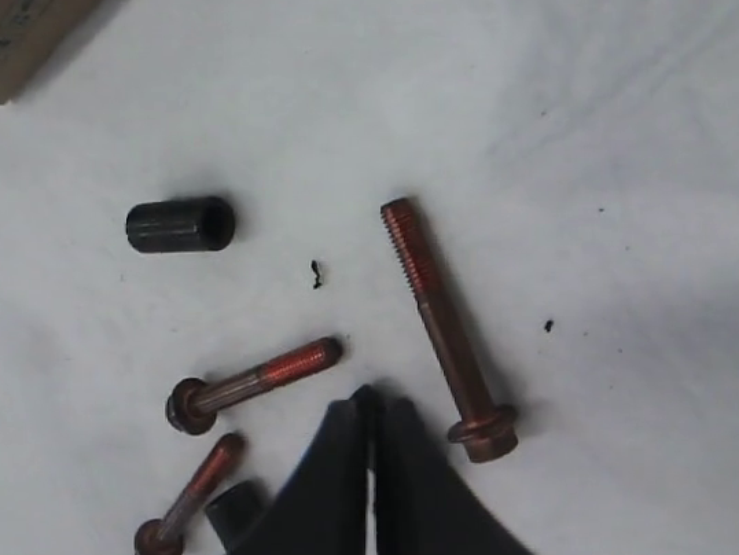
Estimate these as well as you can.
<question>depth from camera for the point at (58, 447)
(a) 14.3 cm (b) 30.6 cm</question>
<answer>b</answer>
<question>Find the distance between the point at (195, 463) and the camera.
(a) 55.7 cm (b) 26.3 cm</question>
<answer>b</answer>
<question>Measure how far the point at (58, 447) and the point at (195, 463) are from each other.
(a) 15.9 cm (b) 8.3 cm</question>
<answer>b</answer>
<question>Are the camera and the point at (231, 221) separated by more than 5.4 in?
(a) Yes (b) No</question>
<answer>a</answer>
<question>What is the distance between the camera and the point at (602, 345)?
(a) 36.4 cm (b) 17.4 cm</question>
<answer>b</answer>
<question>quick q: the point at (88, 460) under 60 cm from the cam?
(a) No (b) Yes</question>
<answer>b</answer>
